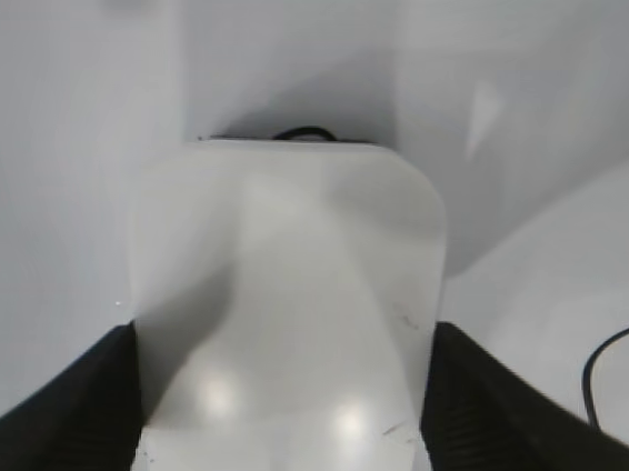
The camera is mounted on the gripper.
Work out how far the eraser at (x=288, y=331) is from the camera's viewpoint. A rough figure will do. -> Roughly 4 in
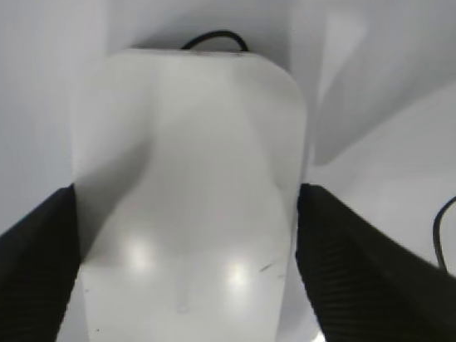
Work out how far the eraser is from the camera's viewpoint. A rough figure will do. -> Roughly 4 in
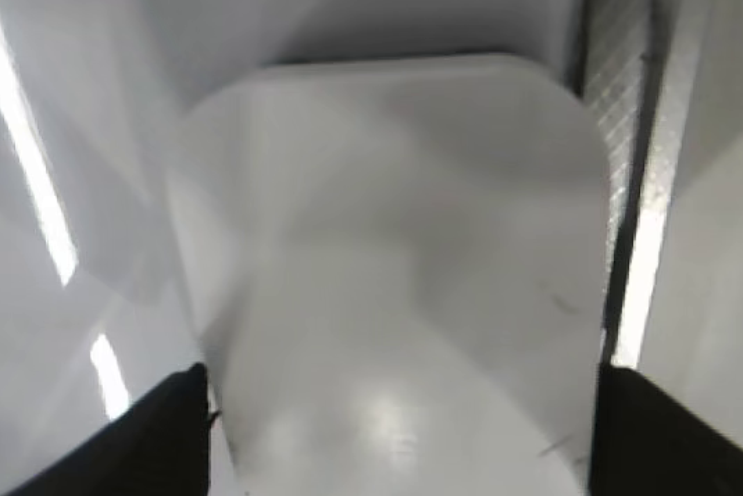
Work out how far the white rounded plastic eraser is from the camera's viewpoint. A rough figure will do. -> Roughly 4 in
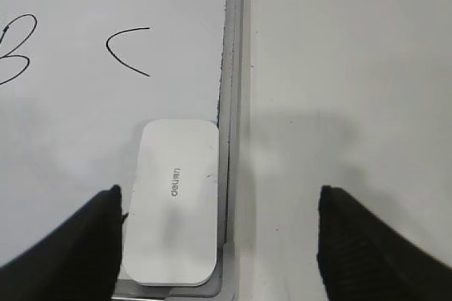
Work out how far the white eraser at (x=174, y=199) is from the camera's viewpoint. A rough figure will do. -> Roughly 11 in
